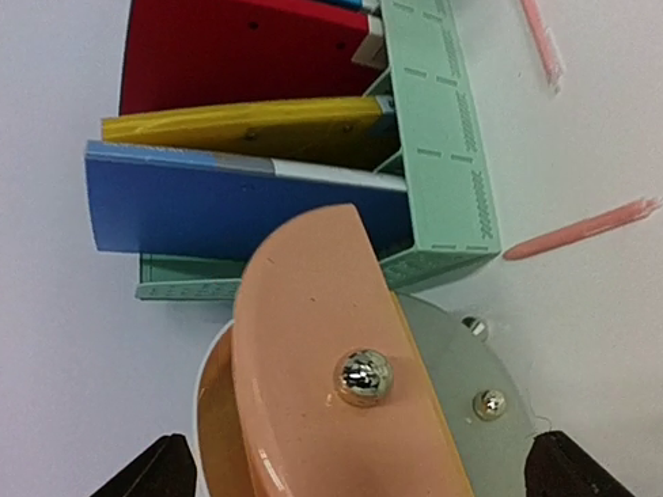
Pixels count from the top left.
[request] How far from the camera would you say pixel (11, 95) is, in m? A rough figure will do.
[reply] 0.55
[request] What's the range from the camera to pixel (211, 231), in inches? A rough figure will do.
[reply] 16
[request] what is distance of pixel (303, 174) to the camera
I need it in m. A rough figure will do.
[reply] 0.32
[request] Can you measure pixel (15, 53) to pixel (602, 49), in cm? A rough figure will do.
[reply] 77
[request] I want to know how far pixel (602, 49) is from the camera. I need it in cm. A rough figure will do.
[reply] 27
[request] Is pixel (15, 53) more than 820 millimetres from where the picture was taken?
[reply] nope
